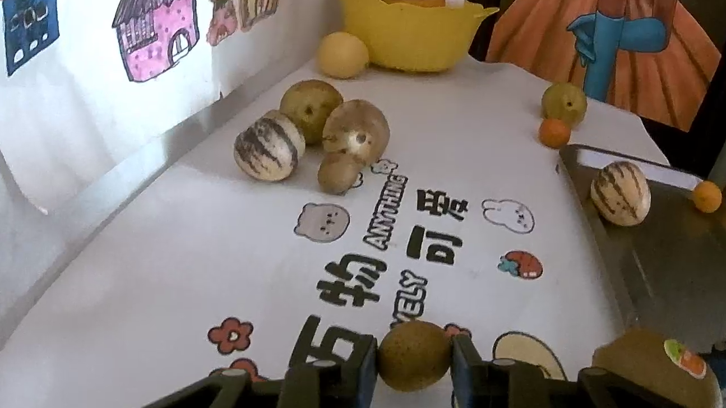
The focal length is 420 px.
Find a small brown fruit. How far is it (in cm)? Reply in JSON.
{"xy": [414, 355], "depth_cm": 14.1}
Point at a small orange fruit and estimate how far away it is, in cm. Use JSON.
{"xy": [707, 197], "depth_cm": 34.0}
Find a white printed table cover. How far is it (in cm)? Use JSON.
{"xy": [197, 260], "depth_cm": 21.0}
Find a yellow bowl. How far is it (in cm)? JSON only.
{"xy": [410, 30], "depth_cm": 44.0}
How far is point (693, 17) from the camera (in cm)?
70.8
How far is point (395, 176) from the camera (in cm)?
31.2
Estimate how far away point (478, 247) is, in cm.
26.3
